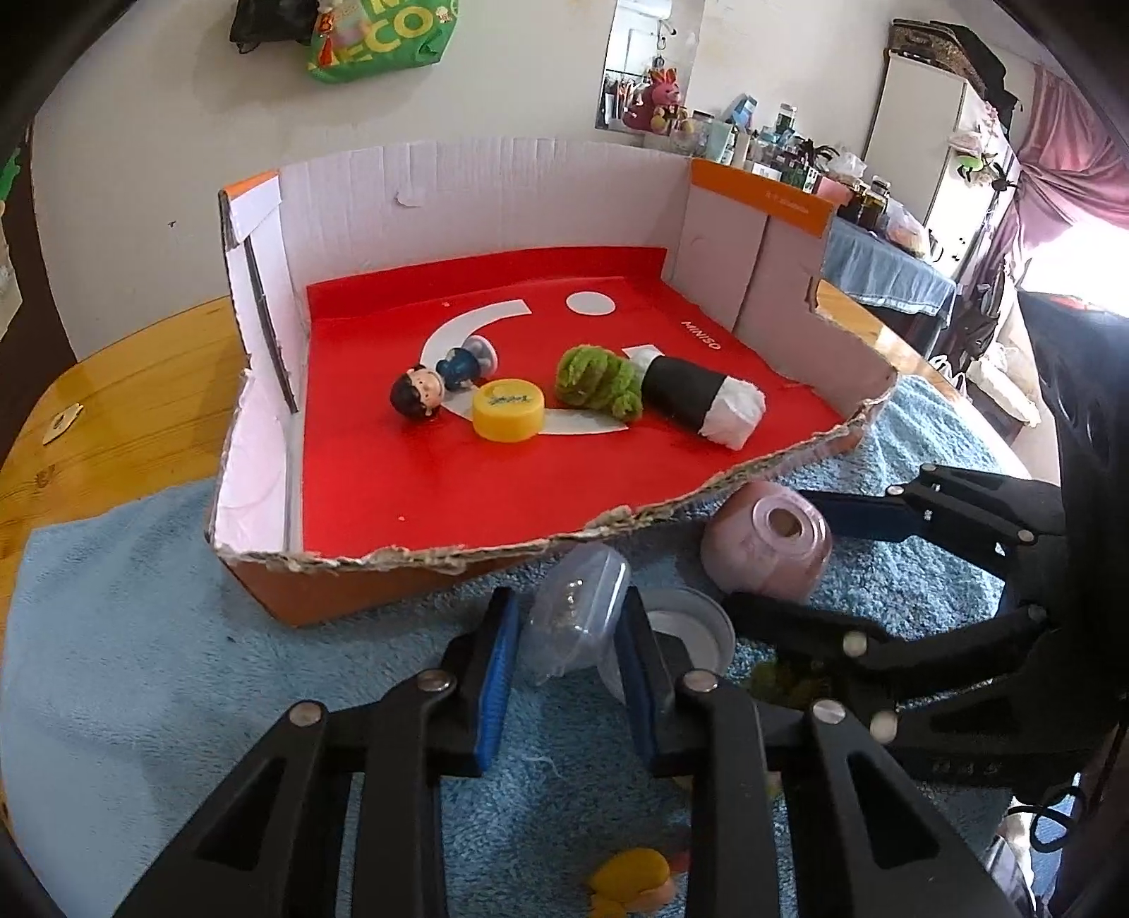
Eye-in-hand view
Prompt: Should someone behind the camera, looking the same way, grab the cardboard box near (739, 243) with their left or right hand to avoid reaching across their body?
Response: right

Prompt: In a list sorted by decreasing x-coordinate, would an object exactly at the image centre come before or after the cardboard box near (739, 243)?
Response: after

